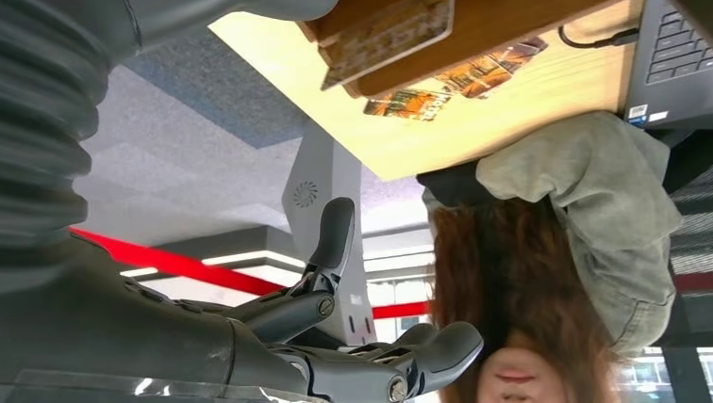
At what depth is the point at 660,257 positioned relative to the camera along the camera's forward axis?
484mm

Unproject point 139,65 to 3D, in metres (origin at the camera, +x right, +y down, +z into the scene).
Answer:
(-0.757, -0.475, 1.424)

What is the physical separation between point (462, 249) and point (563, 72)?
0.325 metres

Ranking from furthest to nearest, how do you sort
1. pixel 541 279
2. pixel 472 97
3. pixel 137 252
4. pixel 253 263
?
pixel 253 263, pixel 137 252, pixel 541 279, pixel 472 97

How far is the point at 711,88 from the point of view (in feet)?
1.332

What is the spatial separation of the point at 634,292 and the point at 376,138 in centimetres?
37.1

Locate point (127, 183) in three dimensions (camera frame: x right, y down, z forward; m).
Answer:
(-1.309, -0.105, 2.336)

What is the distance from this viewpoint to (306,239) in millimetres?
1238

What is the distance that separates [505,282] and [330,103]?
39.6 centimetres

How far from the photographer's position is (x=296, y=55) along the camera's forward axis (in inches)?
14.23

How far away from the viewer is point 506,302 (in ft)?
2.006

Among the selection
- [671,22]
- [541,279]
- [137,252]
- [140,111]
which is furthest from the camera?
[140,111]

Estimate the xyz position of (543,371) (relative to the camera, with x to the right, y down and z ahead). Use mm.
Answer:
(249, 227, 529)

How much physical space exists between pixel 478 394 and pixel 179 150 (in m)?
1.845

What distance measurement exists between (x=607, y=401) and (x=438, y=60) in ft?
1.783

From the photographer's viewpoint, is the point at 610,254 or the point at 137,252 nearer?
the point at 610,254

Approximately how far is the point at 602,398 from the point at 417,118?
429mm

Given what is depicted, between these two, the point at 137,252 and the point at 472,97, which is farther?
the point at 137,252

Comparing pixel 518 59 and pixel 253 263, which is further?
pixel 253 263

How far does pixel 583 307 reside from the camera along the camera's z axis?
0.530m

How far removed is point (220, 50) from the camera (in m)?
1.370

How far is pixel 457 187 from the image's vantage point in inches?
24.05

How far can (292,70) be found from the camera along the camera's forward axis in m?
0.379
